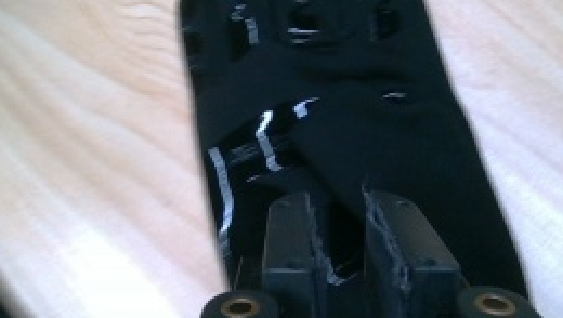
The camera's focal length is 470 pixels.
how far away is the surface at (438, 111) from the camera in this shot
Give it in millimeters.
Looks like 167 millimeters.

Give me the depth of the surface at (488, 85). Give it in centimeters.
17.9 centimeters from the camera.

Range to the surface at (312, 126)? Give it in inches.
6.6 inches, roughly.

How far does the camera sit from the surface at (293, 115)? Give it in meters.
Maybe 0.172 meters.

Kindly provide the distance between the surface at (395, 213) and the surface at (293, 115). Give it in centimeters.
~8.5 centimeters

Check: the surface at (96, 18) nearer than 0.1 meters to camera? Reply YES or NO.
NO

